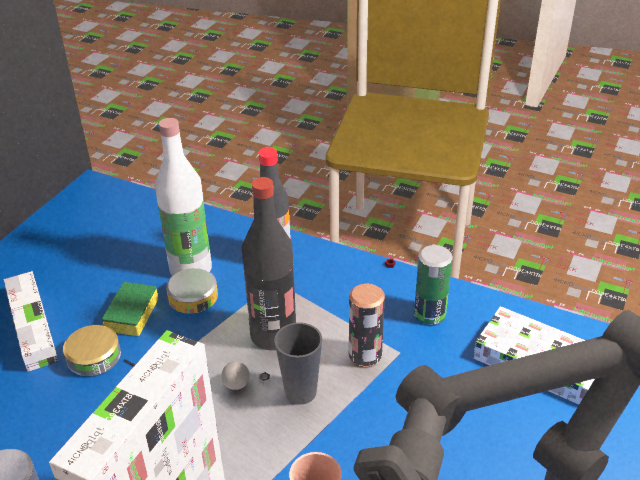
From the image, the width of the sponge at <130, 308> is estimated at 7 centimeters.
The real-world width of the ball at <235, 375> is close to 4 centimeters.
The real width of the can at <432, 284> is roughly 5 centimeters.
The real-world distance between the sponge at <130, 308> and the ball at <235, 375> is approximately 24 centimeters.
The Euclidean distance from the can at <432, 284> to the bottle at <181, 205> measures 43 centimeters.
